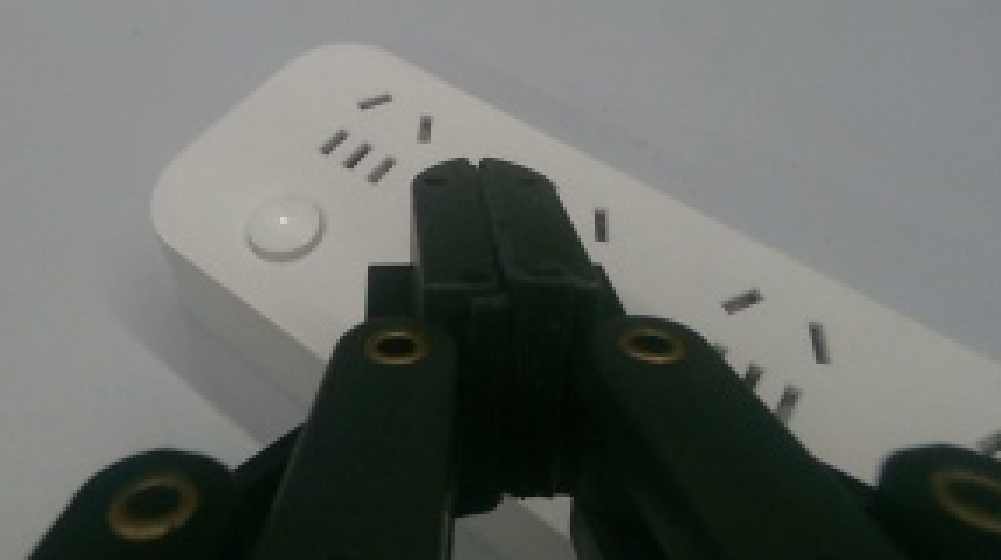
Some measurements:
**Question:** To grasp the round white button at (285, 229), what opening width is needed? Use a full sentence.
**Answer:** To fit around the round white button at (285, 229), the fingers should spread 0.014 meters.

